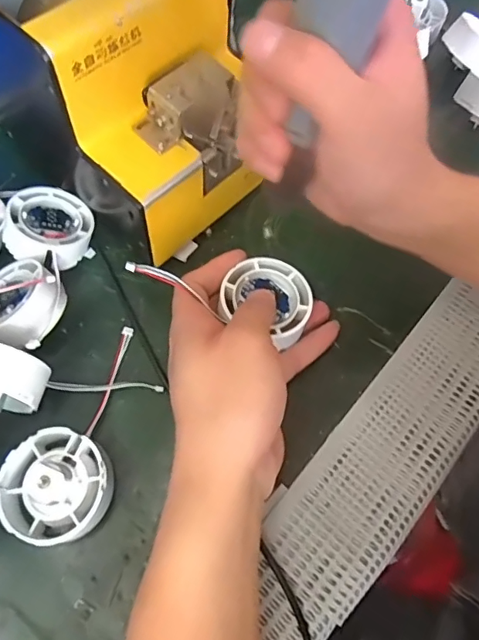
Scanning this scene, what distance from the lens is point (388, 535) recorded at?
283 millimetres

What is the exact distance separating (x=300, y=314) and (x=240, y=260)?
0.158ft

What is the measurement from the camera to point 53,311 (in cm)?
29.6

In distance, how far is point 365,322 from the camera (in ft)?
1.080

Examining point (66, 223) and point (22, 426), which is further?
point (66, 223)

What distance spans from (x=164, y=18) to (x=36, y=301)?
17.2cm

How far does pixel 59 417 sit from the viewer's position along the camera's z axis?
305 mm

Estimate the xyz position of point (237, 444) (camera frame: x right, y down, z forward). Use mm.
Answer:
(-1, 51, 220)

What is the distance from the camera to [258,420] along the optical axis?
22.6 cm

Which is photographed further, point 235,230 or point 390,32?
point 235,230

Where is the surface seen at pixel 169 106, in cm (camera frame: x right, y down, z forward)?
(-3.9, -11.8, 26.7)

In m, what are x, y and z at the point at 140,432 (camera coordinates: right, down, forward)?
(-0.058, 0.064, 0.301)

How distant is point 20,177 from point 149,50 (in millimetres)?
162

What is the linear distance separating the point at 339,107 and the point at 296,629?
244 mm

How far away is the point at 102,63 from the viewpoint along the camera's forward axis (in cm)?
24.8

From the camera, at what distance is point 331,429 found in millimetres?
303

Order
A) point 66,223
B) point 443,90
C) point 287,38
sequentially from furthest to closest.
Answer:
point 443,90 → point 66,223 → point 287,38

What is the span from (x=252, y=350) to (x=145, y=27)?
0.582 ft

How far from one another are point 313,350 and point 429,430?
0.262 feet

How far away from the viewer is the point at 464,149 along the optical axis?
0.478 m

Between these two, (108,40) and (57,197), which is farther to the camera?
(57,197)

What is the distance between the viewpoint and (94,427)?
29.7 cm

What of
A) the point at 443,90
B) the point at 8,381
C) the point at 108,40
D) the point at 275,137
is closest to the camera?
the point at 275,137
